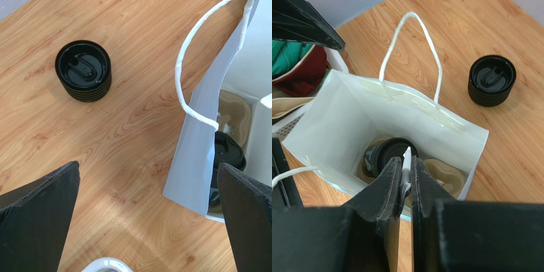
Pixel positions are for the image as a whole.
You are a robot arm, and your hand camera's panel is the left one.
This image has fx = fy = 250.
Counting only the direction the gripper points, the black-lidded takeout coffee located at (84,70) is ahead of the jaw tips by 27.5 cm.
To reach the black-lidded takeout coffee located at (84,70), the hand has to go left.
